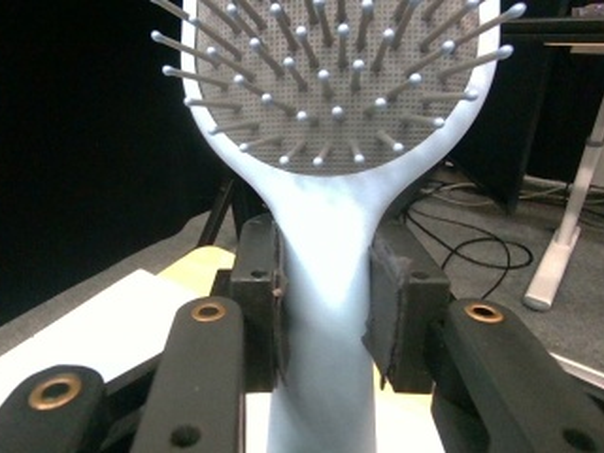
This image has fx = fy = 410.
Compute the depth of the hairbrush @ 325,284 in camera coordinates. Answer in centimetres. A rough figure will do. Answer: Around 9 cm.
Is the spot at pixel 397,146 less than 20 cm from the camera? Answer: Yes.
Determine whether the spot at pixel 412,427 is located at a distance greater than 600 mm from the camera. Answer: No.
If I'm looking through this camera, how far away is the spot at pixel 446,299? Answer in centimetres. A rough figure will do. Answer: 7 cm from the camera.
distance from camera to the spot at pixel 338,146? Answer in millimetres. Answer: It's about 81 mm away.
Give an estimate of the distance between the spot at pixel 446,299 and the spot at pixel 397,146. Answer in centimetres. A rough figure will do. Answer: About 3 cm apart.
